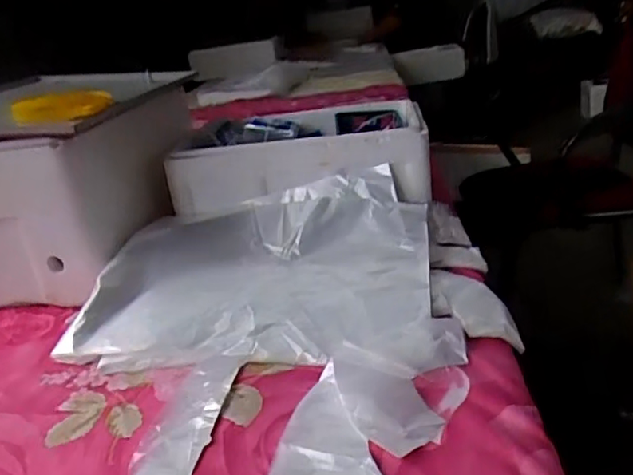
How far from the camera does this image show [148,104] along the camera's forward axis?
33.06 inches

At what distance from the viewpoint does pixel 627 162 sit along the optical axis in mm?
1692

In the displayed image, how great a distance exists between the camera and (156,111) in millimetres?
869

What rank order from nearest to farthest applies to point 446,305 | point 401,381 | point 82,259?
point 401,381 → point 446,305 → point 82,259

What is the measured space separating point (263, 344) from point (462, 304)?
23.3cm

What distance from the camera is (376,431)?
507mm

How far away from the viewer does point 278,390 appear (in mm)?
586

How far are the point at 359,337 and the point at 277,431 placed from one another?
0.459ft

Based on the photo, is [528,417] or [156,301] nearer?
[528,417]

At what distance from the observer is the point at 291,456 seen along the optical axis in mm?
496

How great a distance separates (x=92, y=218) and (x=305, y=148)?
306 mm

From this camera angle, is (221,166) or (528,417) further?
(221,166)

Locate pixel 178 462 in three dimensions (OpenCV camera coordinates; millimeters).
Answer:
(-117, 191, 493)

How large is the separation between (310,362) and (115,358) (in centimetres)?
21.5

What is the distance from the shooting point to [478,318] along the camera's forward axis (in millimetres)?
649

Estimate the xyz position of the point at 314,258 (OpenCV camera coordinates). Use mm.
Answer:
(-3, 27, 773)

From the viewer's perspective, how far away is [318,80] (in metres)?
2.636

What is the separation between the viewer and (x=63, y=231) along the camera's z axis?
2.448ft

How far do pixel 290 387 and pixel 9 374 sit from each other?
1.065ft

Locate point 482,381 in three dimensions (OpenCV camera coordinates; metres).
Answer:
(0.157, 0.137, 0.559)

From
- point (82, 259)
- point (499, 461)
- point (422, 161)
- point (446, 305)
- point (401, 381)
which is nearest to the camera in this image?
point (499, 461)

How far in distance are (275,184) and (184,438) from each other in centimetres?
44.6
